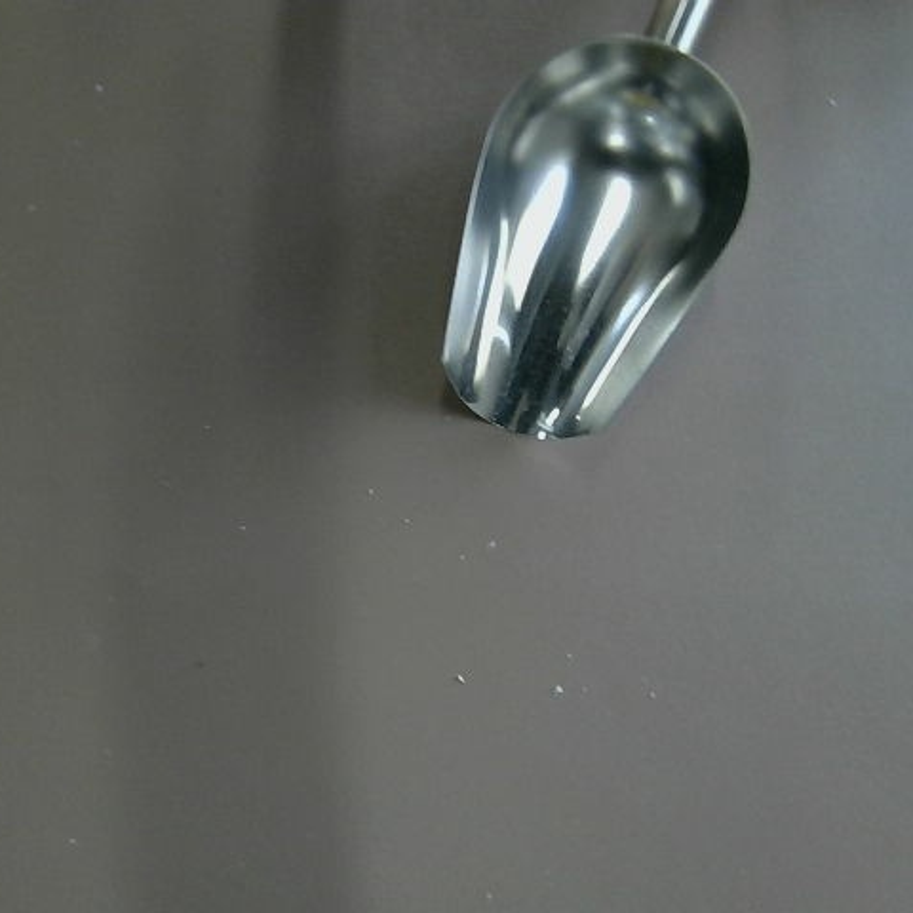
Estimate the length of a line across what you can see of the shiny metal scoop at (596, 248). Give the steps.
Actual size ~ 14.6 cm
Edge pixels: (557, 436), (641, 38)
Size in pixels = sqrt((641 - 557)**2 + (436 - 38)**2) = 407 px
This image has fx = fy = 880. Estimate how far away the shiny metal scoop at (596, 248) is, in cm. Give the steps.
Distance = focal length * actual size / size in pixels = 880 * 14.6 / 407 = 31.6 cm
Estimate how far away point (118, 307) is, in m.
0.36
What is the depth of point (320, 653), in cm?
35.8
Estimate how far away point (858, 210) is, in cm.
35.6
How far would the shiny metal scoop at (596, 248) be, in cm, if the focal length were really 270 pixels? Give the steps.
Distance = focal length * actual size / size in pixels = 270 * 14.6 / 407 = 9.7 cm
